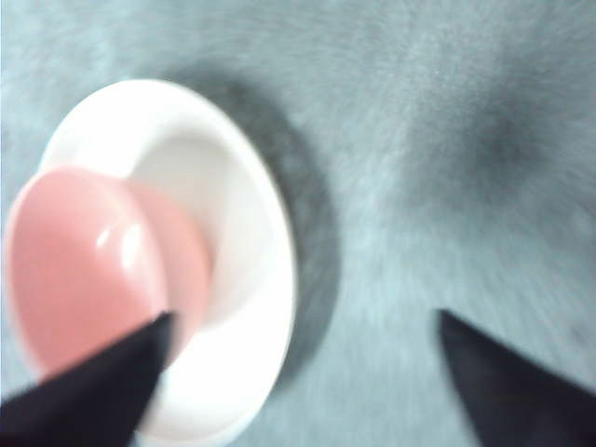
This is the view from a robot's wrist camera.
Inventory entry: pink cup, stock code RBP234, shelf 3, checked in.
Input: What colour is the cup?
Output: Light pink
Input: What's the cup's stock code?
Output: RBP234
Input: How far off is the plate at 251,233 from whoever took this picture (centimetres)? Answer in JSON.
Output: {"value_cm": 21}
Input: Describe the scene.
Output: A blurry close-up shows a pink cup resting in a white dish on a grey, mottled surface. Two dark gripper fingers reach in from the bottom edge, and soft shadows fall across the surface.
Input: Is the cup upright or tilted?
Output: The cup is tilted, with its open mouth facing toward the left.
